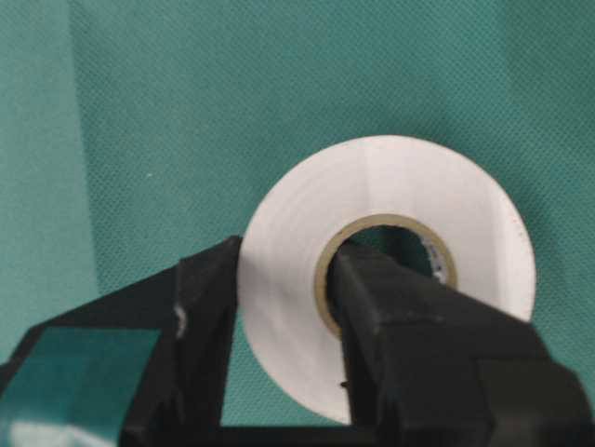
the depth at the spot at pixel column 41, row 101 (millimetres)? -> It's 177 mm away.
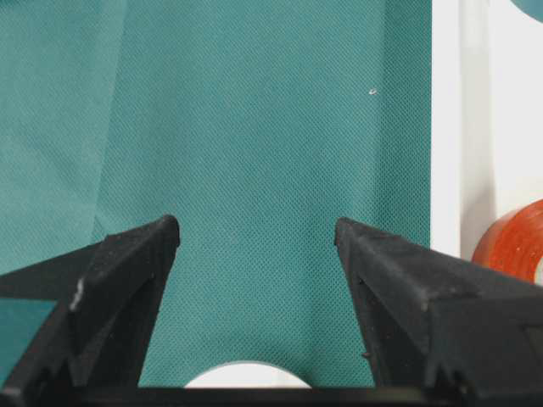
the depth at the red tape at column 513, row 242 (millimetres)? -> It's 223 mm away.
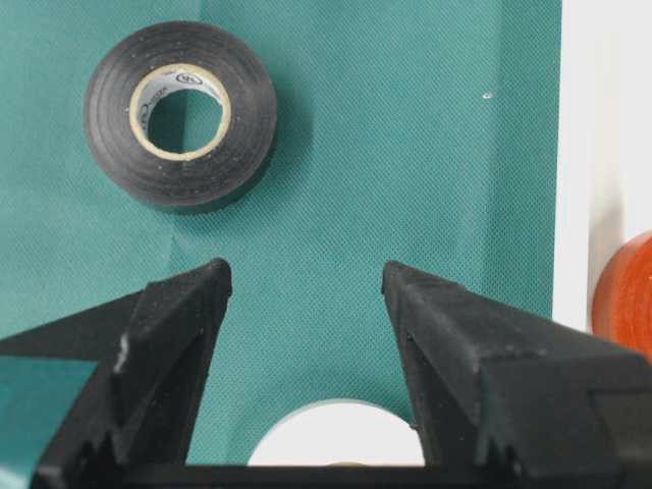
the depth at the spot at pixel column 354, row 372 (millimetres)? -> It's 248 mm away.
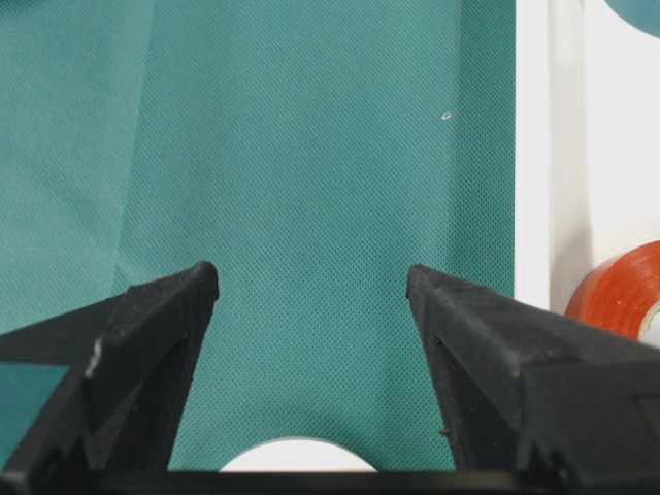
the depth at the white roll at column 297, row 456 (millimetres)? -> It's 217 mm away.
